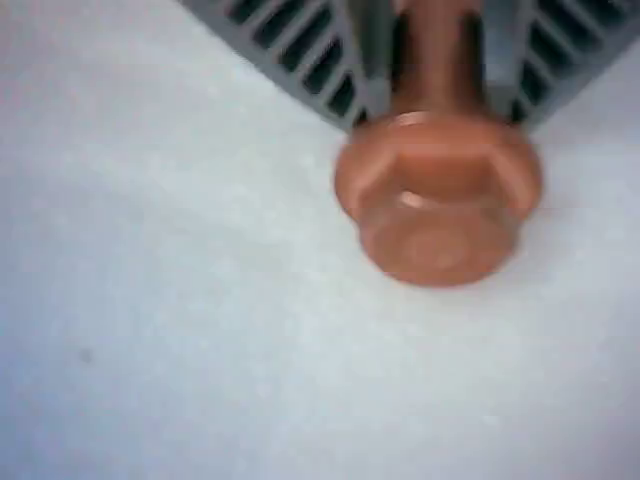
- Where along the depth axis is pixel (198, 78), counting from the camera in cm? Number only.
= 10
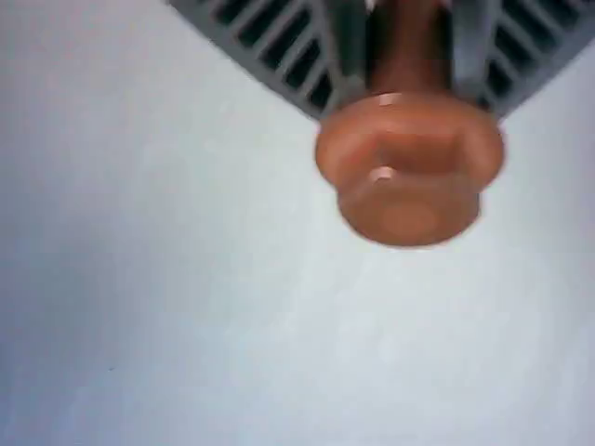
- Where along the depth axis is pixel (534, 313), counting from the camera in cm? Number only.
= 24
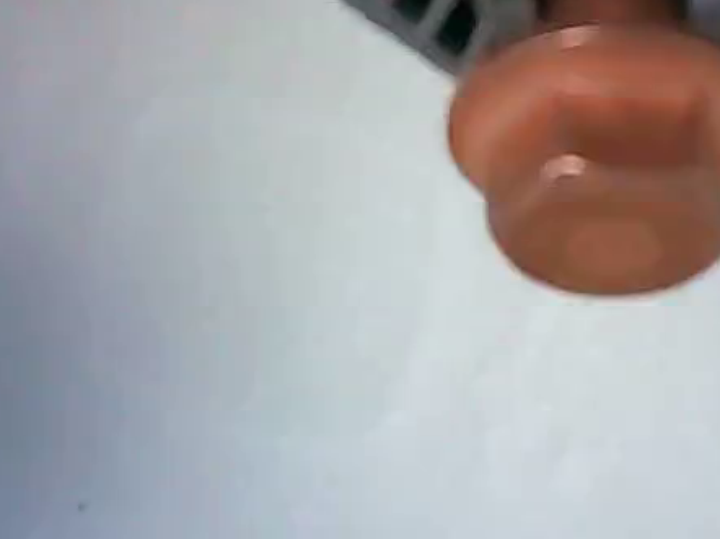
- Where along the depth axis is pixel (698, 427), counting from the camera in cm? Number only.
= 23
